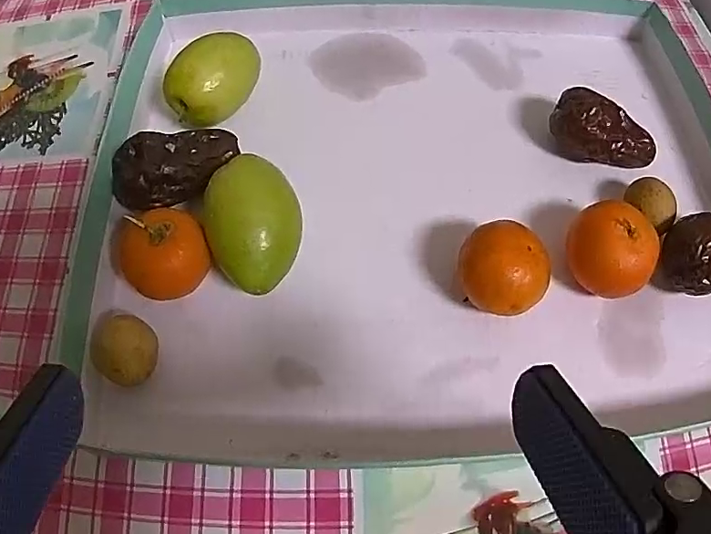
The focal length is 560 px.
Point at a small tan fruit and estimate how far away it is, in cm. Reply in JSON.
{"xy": [121, 348], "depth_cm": 19.0}
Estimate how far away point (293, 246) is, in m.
0.203
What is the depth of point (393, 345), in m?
0.203
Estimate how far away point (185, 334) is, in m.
0.212
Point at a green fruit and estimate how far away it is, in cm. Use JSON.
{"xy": [252, 212], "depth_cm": 20.0}
